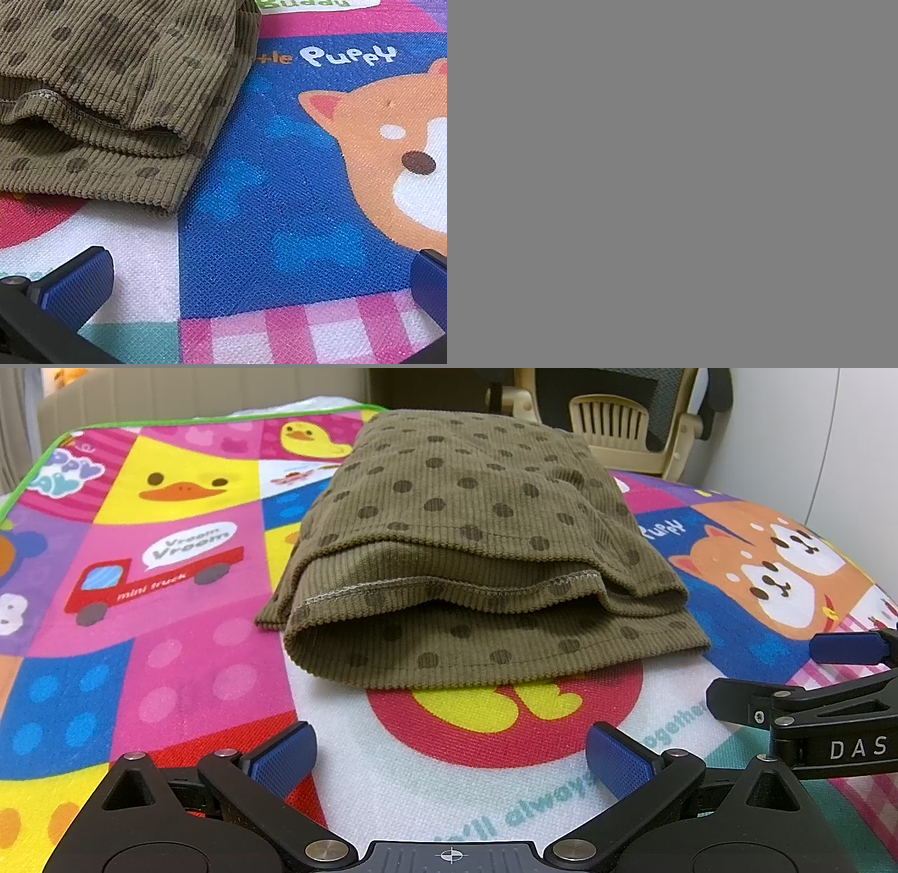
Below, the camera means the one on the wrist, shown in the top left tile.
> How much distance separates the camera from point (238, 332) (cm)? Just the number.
13.5
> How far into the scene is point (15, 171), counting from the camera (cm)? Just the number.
18.2
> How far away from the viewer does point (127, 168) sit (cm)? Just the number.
17.6
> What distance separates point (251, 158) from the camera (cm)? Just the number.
19.3
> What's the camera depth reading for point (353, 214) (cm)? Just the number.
16.7
